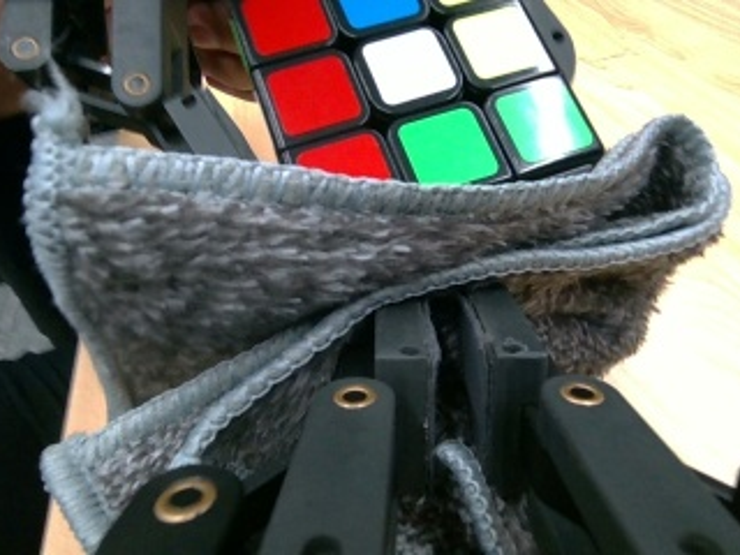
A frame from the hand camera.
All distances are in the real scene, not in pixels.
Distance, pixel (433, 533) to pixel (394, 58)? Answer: 3.7 inches
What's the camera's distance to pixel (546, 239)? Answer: 3.6 inches
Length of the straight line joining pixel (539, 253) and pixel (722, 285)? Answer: 7.1 inches
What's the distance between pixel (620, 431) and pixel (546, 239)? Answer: 1.7 inches
